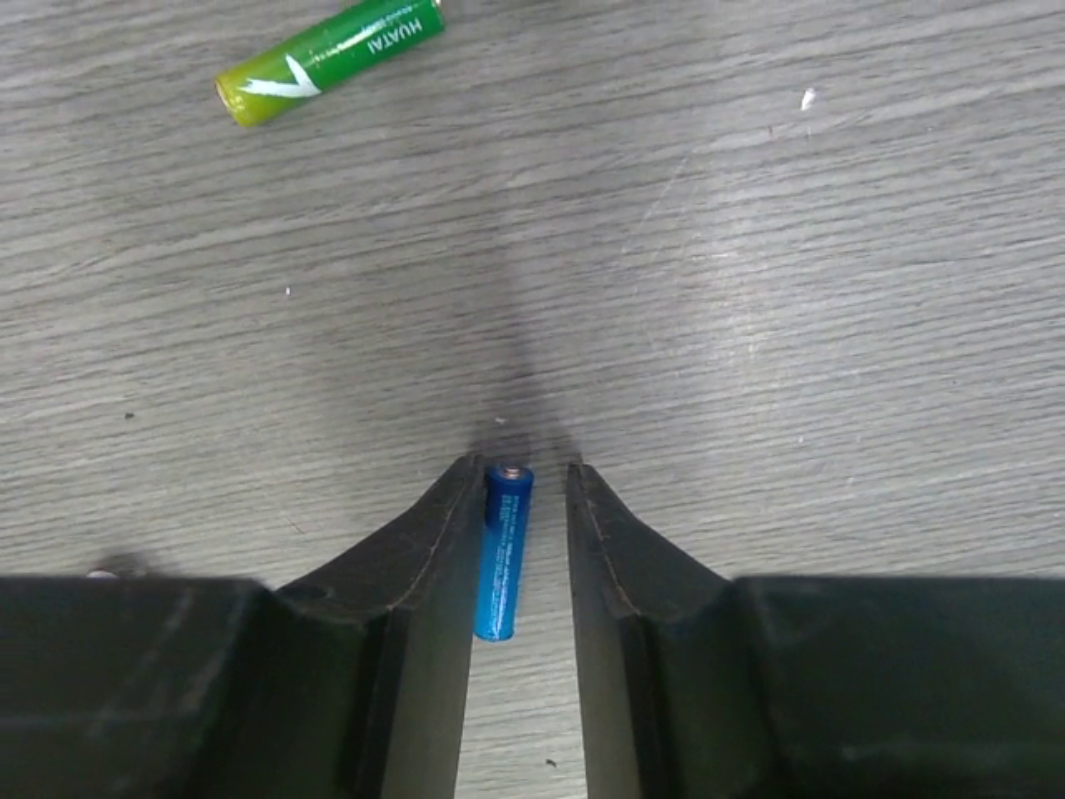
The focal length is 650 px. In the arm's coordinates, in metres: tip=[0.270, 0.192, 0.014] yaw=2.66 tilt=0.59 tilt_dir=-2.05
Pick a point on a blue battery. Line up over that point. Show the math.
Blue battery: at (508, 481)
Where the gripper would land: (522, 477)
Error right in the image ≈ -0.004 m
Error up in the image ≈ 0.000 m
Image right, in the arm's axes = (cos(yaw), sin(yaw)) = (cos(2.66), sin(2.66)) = (-0.886, 0.463)
Image up, in the arm's axes = (-sin(yaw), cos(yaw)) = (-0.463, -0.886)
Move = error right × image right + error up × image up = -0.004 × (-0.886, 0.463) + 0.000 × (-0.463, -0.886) = (0.004, -0.002) m
Goal = tip + move = (0.270, 0.192) + (0.004, -0.002) = (0.274, 0.190) m
Distance to move = √(0.004² + (-0.002)²) = 0.004 m
Already lined up (within 0.02 m)? 0.004 < 0.02, so yes
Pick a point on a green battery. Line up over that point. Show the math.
Green battery: at (371, 32)
Where the gripper would land: (522, 477)
Error right in the image ≈ -0.027 m
Error up in the image ≈ 0.089 m
Image right, in the arm's axes = (cos(yaw), sin(yaw)) = (cos(2.66), sin(2.66)) = (-0.886, 0.463)
Image up, in the arm's axes = (-sin(yaw), cos(yaw)) = (-0.463, -0.886)
Move = error right × image right + error up × image up = -0.027 × (-0.886, 0.463) + 0.089 × (-0.463, -0.886) = (-0.017, -0.091) m
Goal = tip + move = (0.270, 0.192) + (-0.017, -0.091) = (0.253, 0.101) m
Distance to move = √((-0.017)² + (-0.091)²) = 0.093 m
Already lined up (within 0.02 m)? 0.093 ≥ 0.02, so no
